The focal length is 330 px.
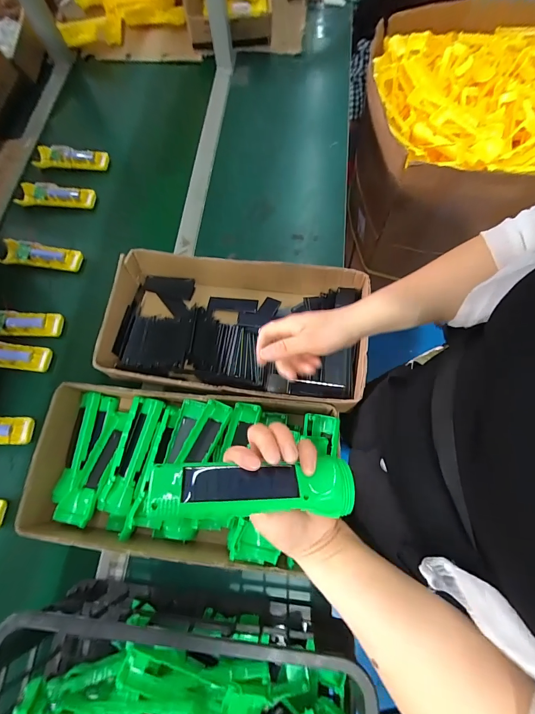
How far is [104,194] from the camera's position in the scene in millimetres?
766

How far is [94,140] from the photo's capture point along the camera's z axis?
1.105 m

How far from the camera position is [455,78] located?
73.4cm

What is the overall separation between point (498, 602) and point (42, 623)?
428mm

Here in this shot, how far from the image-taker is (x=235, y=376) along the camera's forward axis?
55.3 cm

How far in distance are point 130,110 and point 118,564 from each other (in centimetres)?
122.8

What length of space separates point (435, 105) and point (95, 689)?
116.4 cm

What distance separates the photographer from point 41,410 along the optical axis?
58.0cm

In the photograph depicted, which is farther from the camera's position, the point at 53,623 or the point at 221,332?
the point at 221,332

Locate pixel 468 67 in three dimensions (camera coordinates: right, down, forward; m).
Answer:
(0.452, -0.648, 0.737)

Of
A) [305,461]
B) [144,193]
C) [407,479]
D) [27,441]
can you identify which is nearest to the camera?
[305,461]

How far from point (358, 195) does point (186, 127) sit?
629mm

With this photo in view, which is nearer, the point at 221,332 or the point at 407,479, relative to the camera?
the point at 407,479

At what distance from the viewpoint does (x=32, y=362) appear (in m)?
0.602

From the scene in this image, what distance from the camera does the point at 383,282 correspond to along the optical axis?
3.412 feet

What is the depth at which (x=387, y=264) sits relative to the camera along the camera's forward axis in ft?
3.127

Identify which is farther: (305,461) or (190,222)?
(190,222)

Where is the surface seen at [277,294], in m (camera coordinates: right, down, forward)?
(0.019, -0.115, 0.617)

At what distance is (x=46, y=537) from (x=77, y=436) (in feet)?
0.453

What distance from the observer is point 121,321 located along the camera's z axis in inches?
22.78

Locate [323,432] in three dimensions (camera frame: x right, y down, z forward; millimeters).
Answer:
(82, 109, 484)

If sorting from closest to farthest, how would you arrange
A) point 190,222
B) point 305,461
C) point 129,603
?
point 305,461, point 129,603, point 190,222

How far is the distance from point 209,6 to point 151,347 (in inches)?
34.52
